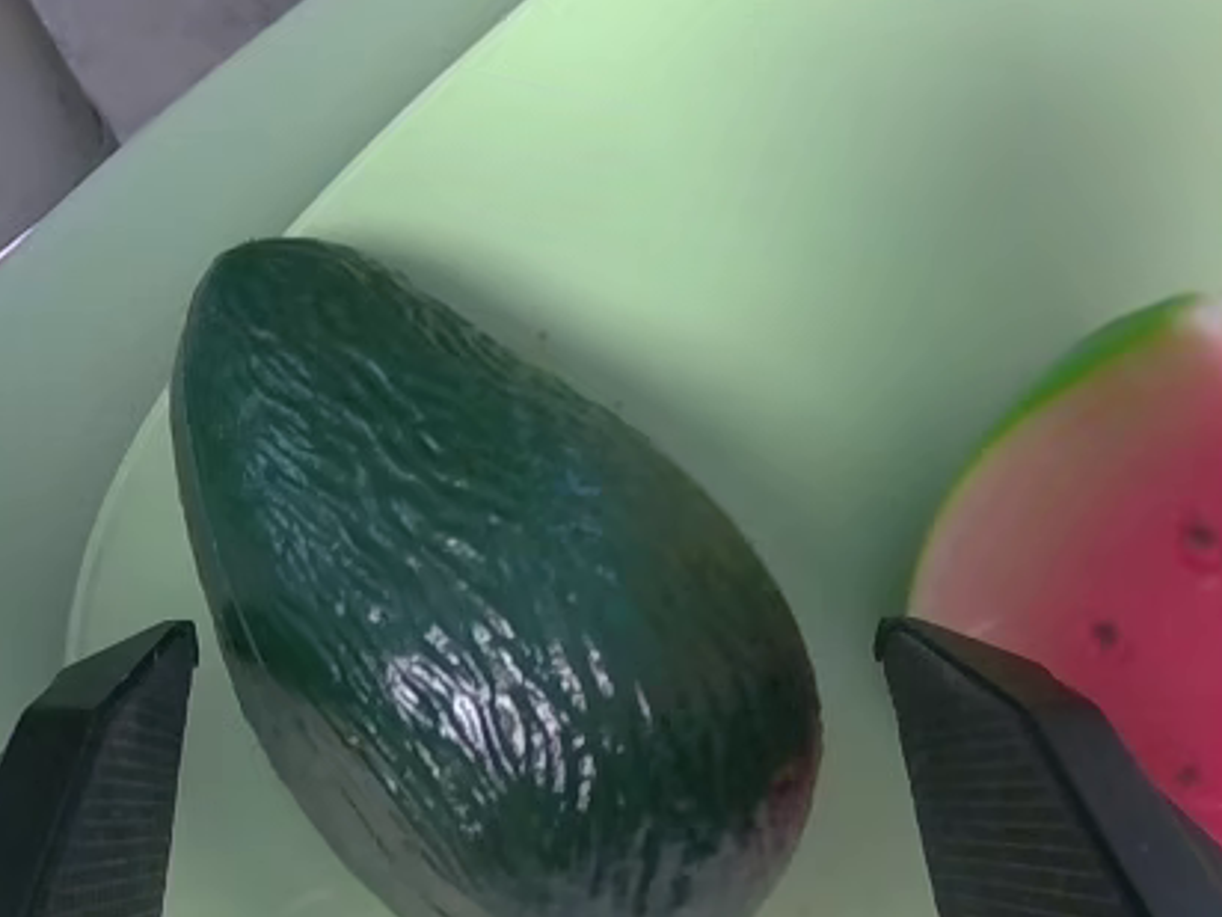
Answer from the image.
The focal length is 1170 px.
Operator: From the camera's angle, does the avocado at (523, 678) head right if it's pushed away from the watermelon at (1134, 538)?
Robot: no
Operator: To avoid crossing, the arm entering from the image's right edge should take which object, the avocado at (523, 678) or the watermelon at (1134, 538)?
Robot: the watermelon
